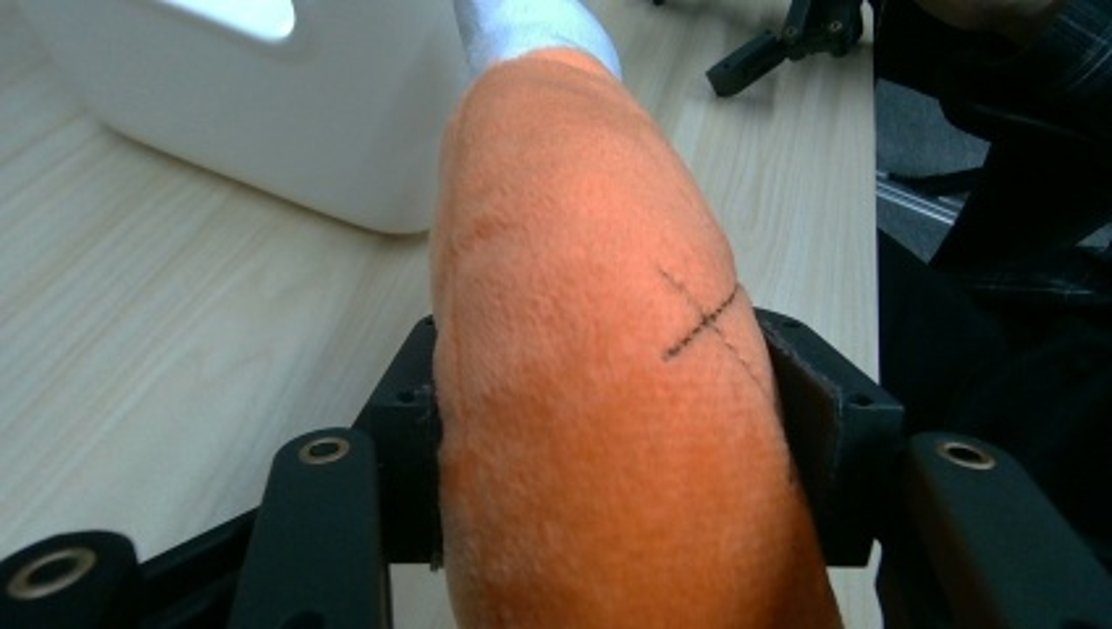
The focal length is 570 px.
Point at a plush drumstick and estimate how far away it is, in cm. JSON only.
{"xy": [628, 517], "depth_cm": 6.3}
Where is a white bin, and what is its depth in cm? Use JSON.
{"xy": [300, 100], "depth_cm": 18.3}
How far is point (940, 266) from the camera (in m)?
0.509
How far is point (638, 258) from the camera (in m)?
0.075
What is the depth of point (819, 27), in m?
0.304
